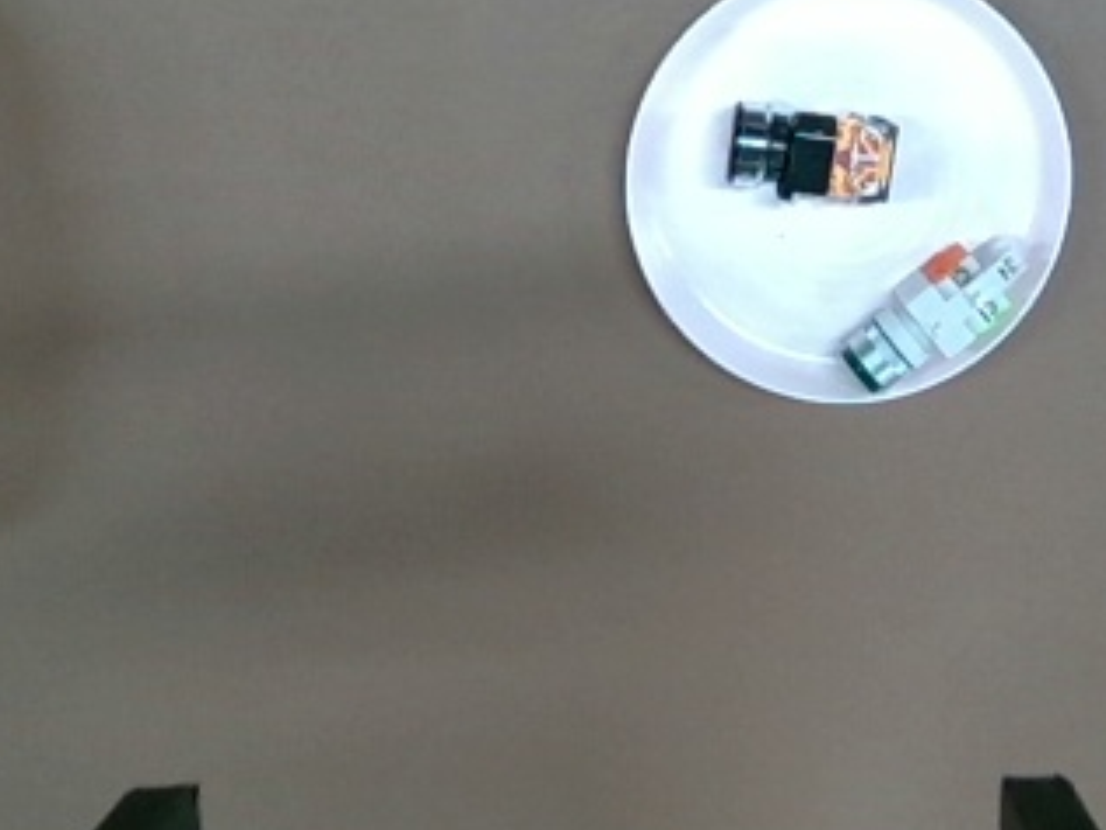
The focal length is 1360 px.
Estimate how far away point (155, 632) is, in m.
0.623
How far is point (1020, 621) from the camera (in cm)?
61.3
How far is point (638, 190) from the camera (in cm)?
56.7
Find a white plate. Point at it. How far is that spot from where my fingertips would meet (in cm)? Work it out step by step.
Where the fingertips would meet: pixel (601, 807), depth ≈ 16.4 cm
White plate: pixel (764, 281), depth ≈ 58.3 cm
Forward = object depth - fingertip depth = 58.3 - 16.4 = 41.9 cm
Right of the fingertips ≈ 4.3 cm
Down from the fingertips ≈ -7.3 cm
Distance = √(forward² + right² + down²) = √(41.9² + 4.3² + (-7.3)²) = 42.7 cm
